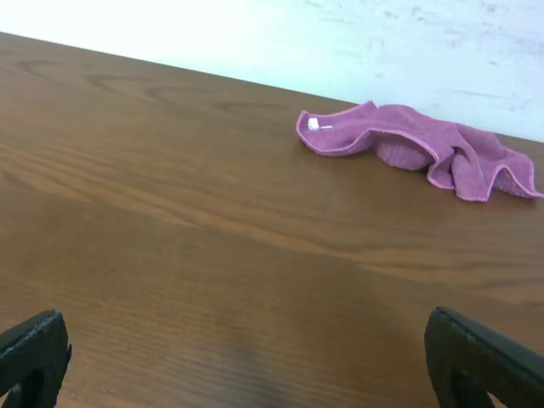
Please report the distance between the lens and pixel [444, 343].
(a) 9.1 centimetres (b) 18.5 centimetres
(a) 9.1 centimetres
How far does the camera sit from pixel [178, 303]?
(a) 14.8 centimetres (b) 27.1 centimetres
(b) 27.1 centimetres
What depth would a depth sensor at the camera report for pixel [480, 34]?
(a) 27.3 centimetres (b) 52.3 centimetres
(b) 52.3 centimetres
